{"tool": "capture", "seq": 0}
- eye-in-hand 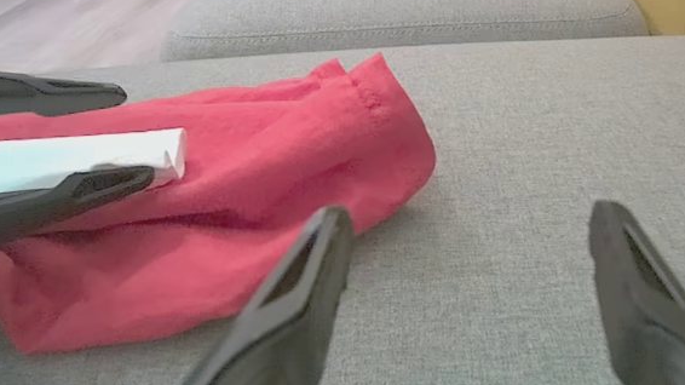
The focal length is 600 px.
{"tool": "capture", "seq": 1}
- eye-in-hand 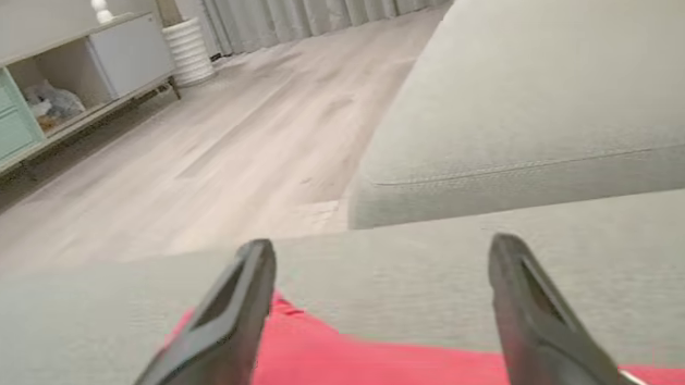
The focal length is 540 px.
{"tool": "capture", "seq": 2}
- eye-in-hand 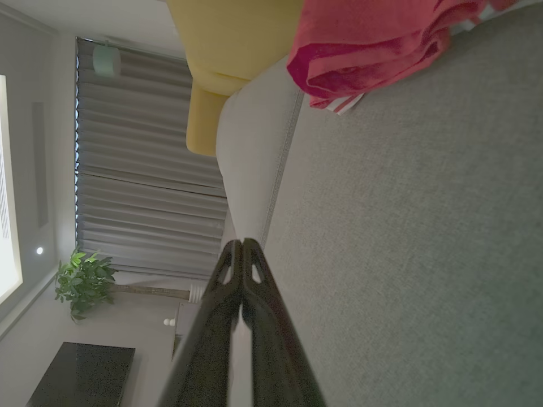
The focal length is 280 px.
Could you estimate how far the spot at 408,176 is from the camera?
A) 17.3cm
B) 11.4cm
A) 17.3cm
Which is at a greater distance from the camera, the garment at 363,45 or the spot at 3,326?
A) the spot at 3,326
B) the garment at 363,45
A) the spot at 3,326
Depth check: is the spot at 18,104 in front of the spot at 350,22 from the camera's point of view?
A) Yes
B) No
B) No
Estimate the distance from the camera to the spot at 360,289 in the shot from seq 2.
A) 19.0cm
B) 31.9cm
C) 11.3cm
A) 19.0cm
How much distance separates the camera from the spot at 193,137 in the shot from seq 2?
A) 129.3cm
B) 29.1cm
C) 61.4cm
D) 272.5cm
D) 272.5cm
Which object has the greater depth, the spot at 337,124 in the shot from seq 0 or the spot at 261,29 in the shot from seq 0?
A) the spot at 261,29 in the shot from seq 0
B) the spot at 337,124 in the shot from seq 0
A) the spot at 261,29 in the shot from seq 0
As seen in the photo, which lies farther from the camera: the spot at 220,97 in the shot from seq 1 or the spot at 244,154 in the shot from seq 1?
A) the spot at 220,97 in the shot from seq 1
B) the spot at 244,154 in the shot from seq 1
A) the spot at 220,97 in the shot from seq 1
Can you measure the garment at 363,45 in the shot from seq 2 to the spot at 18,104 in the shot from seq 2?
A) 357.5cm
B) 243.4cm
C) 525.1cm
A) 357.5cm
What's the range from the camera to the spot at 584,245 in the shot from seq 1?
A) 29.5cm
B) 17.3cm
A) 29.5cm
